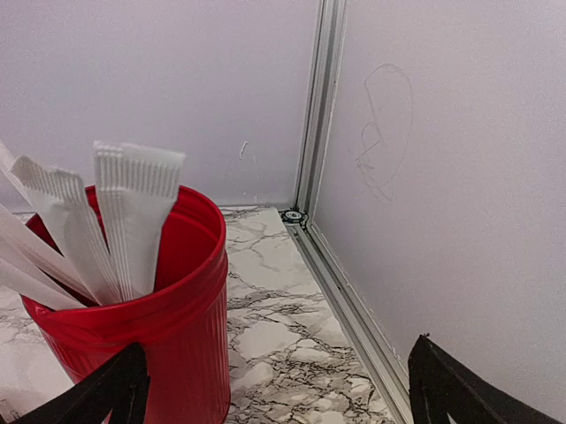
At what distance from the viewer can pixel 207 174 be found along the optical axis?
0.483 meters

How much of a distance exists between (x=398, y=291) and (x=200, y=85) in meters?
0.384

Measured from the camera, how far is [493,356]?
0.573 ft

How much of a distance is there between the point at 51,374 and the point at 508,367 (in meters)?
0.363

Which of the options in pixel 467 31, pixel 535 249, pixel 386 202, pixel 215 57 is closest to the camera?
pixel 535 249

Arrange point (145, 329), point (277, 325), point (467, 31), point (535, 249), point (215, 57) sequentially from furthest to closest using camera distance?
1. point (215, 57)
2. point (277, 325)
3. point (467, 31)
4. point (535, 249)
5. point (145, 329)

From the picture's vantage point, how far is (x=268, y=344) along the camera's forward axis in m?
0.255

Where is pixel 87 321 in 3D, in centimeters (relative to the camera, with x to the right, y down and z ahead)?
(-6.3, 3.8, 8.4)

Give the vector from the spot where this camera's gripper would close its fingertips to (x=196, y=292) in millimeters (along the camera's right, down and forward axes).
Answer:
(-31, -20, 18)

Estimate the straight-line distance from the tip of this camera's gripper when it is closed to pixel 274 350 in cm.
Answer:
17.2

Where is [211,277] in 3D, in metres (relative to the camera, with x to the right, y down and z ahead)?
(-0.026, 0.027, 0.119)

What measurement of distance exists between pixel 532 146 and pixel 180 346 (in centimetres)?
24.0

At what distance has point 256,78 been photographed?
1.418ft

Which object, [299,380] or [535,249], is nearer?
[535,249]

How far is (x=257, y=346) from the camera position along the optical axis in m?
0.252

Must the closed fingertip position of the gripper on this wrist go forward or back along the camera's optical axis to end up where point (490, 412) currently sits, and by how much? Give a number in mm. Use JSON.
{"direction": "back", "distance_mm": 46}

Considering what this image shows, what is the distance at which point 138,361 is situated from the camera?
0.286 feet

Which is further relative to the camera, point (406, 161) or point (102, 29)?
point (102, 29)

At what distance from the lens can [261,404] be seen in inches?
7.87

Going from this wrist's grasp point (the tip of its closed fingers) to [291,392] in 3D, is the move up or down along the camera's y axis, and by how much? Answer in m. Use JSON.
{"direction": "down", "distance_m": 0.093}

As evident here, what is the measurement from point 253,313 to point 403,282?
16.1 centimetres

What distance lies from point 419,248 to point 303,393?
174 millimetres

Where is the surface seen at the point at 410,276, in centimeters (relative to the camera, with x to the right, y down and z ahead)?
(14.0, 7.0, 28.9)

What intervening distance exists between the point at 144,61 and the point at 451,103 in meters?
0.395

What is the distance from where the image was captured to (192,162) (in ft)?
1.535

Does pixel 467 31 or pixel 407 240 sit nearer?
pixel 467 31

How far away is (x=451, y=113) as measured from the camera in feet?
0.745
